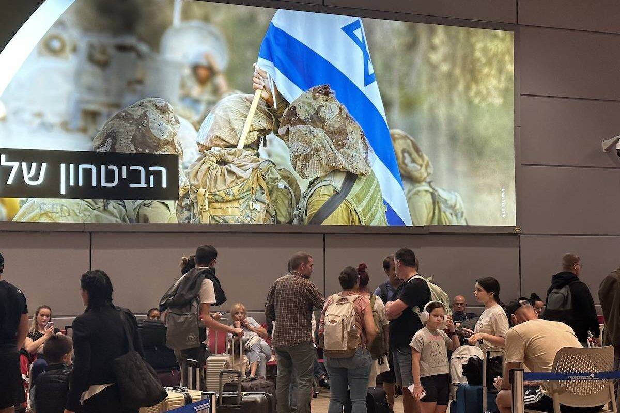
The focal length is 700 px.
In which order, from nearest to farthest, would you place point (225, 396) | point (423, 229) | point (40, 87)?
point (225, 396)
point (40, 87)
point (423, 229)

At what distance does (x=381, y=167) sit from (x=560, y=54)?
3.41 metres

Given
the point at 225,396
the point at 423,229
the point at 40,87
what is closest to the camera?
the point at 225,396

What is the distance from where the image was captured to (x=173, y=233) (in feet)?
27.3

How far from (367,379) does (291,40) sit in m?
4.93

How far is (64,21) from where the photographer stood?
7.99 metres

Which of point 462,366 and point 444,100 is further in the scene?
point 444,100

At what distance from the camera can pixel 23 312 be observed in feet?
15.7

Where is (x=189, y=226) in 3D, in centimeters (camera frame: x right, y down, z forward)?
(-142, 24, 832)

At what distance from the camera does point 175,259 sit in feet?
27.3

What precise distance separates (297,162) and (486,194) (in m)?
2.74

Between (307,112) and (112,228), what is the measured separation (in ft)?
9.13

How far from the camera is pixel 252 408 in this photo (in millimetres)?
5219

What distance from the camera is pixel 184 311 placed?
5613 millimetres

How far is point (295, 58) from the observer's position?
888cm

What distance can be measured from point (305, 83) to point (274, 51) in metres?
0.56

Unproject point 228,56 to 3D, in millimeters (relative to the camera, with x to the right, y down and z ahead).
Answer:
(-999, -1842, 8633)

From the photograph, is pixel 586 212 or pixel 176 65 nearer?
pixel 176 65

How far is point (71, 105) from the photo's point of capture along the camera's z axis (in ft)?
26.0

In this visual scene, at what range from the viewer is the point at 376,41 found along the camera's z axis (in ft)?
30.6

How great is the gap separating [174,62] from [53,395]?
15.7 feet

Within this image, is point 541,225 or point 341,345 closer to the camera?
point 341,345

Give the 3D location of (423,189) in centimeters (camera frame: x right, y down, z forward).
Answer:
(151, -23, 937)
